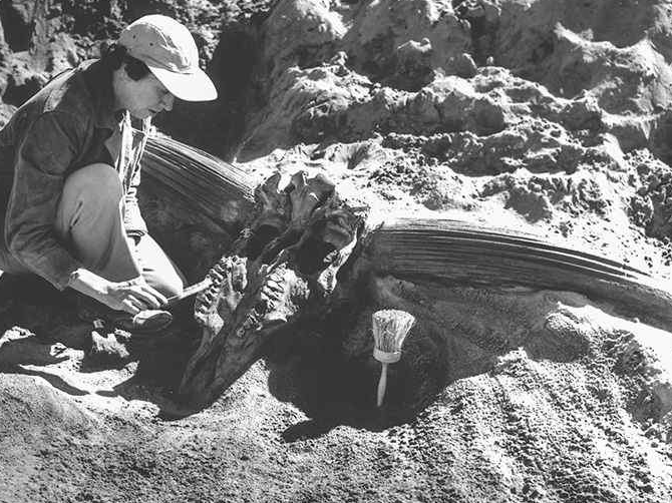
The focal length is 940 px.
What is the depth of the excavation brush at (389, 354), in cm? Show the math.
Edges: (413, 315), (377, 406)
Actual size parallel to the image plane ~ 39.8 cm
Size in the image = sqrt((413 - 377)**2 + (406 - 315)**2) = 98 px
Distance = focal length * actual size / size in the image = 940 * 39.8 / 98 = 381.8 cm
